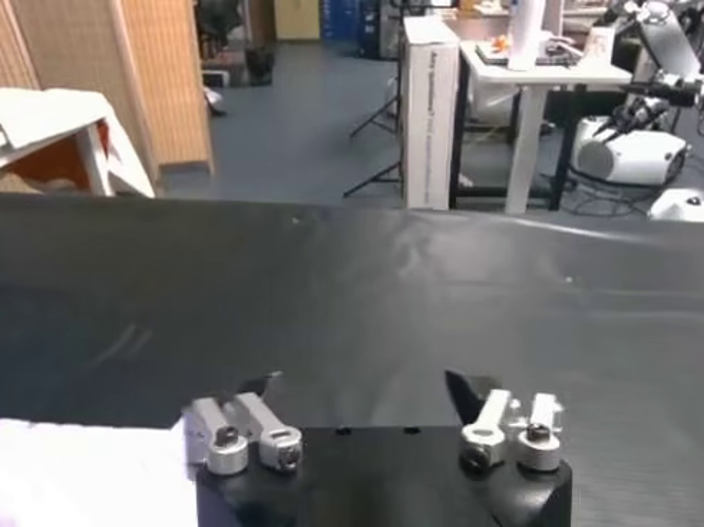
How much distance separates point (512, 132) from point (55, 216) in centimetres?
303.6

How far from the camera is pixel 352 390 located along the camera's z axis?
0.325m

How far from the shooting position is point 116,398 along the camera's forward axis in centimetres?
32.1

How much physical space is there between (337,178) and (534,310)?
237.8 centimetres

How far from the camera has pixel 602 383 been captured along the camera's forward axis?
325 mm

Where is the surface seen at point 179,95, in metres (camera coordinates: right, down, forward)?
(-0.911, -0.889, 2.481)

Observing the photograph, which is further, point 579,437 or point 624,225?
point 624,225

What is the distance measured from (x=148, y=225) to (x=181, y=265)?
105 mm

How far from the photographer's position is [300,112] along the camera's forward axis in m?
3.876

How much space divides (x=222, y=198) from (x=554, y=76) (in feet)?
5.923

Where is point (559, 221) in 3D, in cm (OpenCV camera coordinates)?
(22.6, -4.6, 51.7)

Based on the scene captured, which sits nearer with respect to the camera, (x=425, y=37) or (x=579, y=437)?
(x=579, y=437)

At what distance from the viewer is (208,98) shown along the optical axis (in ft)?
13.314

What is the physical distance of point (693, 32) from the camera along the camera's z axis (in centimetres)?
228.4

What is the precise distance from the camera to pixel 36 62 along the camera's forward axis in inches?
81.40

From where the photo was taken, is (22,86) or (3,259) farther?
(22,86)

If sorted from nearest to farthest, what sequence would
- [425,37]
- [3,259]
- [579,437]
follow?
[579,437]
[3,259]
[425,37]

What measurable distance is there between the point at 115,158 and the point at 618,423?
125.9 centimetres

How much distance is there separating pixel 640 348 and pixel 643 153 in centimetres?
246.3

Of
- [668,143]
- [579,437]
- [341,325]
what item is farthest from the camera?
[668,143]

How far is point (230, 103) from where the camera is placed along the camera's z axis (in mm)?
4162

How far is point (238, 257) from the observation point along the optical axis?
0.473 metres

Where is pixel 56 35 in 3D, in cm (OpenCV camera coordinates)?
(-125.7, -97.1, 197.9)
